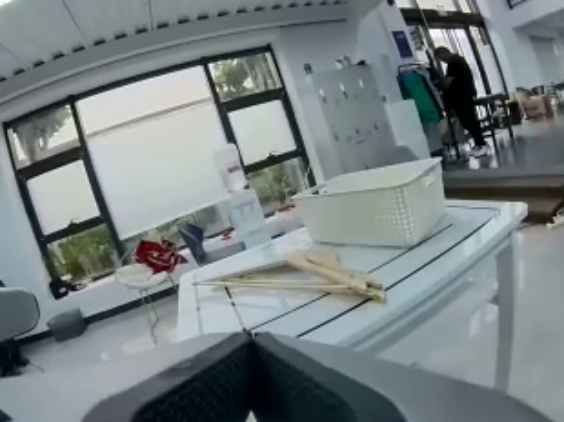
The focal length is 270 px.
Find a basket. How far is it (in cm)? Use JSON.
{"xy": [390, 206], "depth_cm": 54.3}
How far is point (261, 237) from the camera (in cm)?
285.8
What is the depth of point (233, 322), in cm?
49.3
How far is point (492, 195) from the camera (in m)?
2.217
